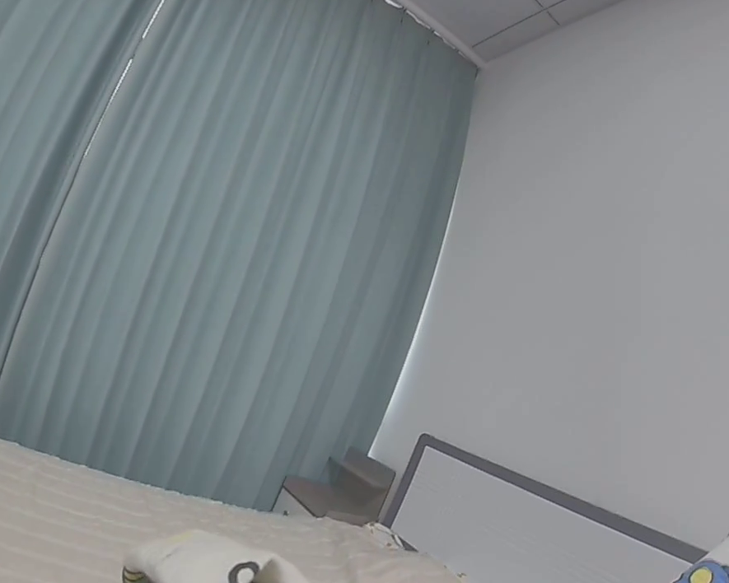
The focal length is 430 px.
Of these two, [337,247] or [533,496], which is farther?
[337,247]

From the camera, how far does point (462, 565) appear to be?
1.39m

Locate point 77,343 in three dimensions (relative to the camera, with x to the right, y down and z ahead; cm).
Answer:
(-99.0, 18.0, 125.6)

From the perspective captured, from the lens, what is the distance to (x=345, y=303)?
1944 mm

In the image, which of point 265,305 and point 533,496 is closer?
point 533,496

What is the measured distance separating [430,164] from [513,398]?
1.22 meters

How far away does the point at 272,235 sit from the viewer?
1719 mm

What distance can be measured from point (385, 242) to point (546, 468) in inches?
46.14

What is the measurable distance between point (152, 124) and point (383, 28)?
1352 mm

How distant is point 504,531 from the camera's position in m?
1.36

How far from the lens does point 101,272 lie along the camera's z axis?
1312 millimetres

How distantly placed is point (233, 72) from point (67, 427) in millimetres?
1582

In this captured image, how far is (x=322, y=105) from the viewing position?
1.87 metres

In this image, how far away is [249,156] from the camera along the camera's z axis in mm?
1663

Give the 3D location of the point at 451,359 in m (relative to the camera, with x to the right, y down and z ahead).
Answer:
(0.389, 0.290, 1.936)

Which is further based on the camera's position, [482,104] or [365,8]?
[482,104]

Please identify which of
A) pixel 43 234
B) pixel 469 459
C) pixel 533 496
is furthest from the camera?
pixel 469 459

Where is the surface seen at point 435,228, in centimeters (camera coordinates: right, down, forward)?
(36.4, -31.6, 225.4)

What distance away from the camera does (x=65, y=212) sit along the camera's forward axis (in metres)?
1.23

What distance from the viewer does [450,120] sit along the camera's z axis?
2.34 m

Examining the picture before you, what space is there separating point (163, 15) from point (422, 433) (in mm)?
2070

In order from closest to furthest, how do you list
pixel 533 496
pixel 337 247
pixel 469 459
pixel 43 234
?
pixel 43 234 → pixel 533 496 → pixel 469 459 → pixel 337 247

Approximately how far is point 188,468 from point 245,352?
0.53 meters
